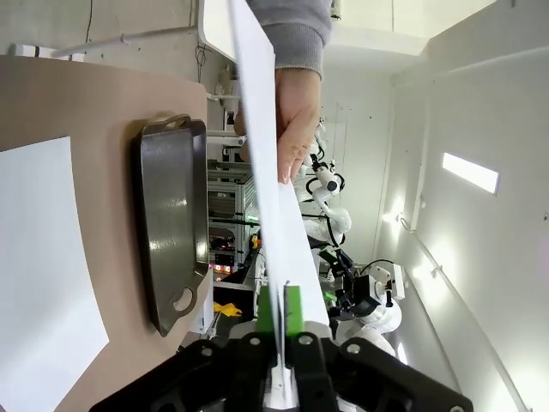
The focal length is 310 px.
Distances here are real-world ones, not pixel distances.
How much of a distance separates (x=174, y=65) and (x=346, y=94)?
3.471m

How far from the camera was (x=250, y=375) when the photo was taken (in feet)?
0.270

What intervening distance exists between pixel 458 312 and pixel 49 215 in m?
3.168

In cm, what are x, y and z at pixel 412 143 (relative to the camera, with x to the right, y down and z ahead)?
(200.6, -94.2, 414.5)

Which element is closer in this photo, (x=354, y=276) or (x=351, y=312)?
(x=351, y=312)

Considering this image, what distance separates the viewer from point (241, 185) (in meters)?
2.151

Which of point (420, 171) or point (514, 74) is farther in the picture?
point (420, 171)

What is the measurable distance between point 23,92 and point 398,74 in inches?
213.42

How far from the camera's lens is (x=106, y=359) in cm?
37.9

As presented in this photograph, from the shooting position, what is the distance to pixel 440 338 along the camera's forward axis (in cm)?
275.6

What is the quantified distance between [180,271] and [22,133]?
48.9 cm

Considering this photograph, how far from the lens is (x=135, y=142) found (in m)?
0.425

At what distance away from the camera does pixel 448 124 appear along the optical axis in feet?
9.747

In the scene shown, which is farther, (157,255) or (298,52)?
(157,255)

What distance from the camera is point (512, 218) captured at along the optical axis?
1821 mm

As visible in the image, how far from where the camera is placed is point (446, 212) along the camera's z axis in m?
3.042

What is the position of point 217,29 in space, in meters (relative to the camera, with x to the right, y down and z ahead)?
(-0.165, -0.518, 0.784)
